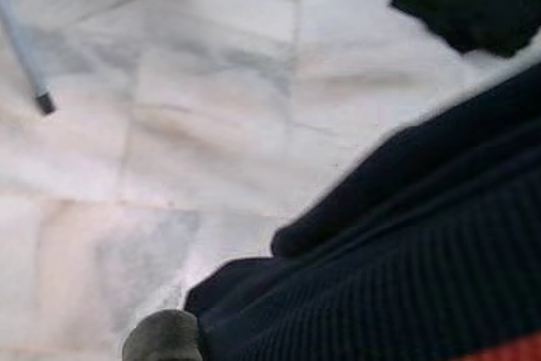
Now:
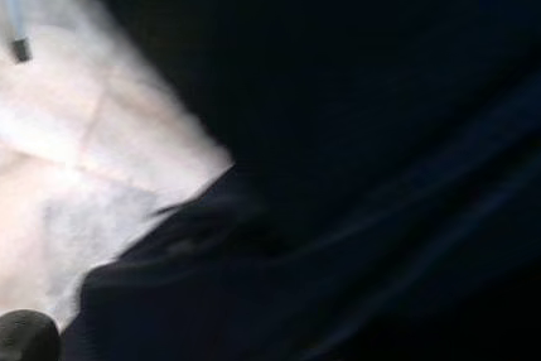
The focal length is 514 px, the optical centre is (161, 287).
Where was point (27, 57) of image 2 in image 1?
[52, 109]
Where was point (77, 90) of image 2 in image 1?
[104, 128]
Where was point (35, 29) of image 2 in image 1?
[55, 80]
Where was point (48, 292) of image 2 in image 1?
[113, 329]
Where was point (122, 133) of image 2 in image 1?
[155, 159]
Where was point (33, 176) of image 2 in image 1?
[78, 219]
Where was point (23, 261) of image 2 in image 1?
[84, 303]
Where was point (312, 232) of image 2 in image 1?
moved
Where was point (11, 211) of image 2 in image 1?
[65, 257]
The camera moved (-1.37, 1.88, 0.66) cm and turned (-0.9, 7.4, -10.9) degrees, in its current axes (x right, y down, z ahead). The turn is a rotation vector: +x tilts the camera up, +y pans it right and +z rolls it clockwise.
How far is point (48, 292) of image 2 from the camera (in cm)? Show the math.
Same point in image 1: (113, 329)
Lens distortion: small
Corrected for the turn = (113, 329) rotated by (0.9, -7.4, 10.9) degrees = (39, 305)
Parallax in y = 305 - 292 = 13 px
Pixels from centre = 305 - 287 = 18 px
Depth = (focal length · move down - pixels from centre · move ahead) / parallax = (514 · 1.88 - 18 · 0.66) / 13 = (966.32 - 11.88) / 13 = 954.44 / 13 = 73.4 cm
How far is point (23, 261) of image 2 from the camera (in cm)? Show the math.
Same point in image 1: (84, 303)
Lens distortion: small
Corrected for the turn = (84, 303) rotated by (0.9, -7.4, 10.9) degrees = (14, 274)
Parallax in y = 274 - 261 = 13 px
Pixels from centre = 274 - 287 = -13 px
Depth = (focal length · move down - pixels from centre · move ahead) / parallax = (514 · 1.88 - (-13) · 0.66) / 13 = (966.32 - (-8.58)) / 13 = 974.9 / 13 = 75.0 cm
